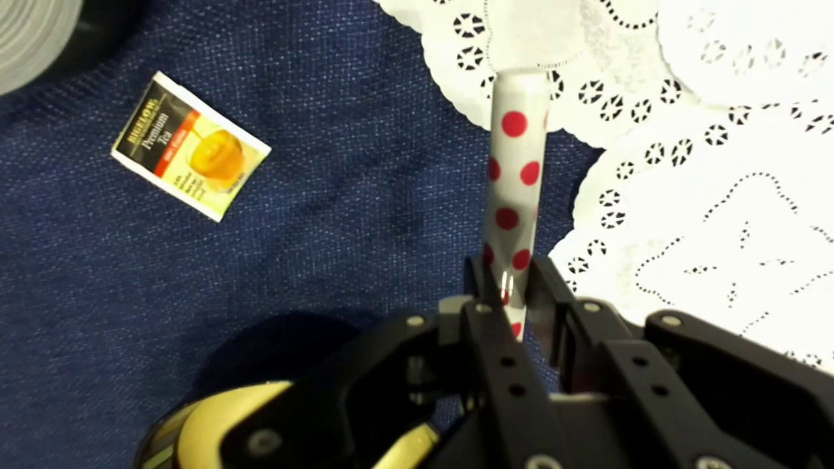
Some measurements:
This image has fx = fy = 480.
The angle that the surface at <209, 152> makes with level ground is 7°.
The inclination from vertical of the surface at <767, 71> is 88°.
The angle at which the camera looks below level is 63°.
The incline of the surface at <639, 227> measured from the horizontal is 2°.
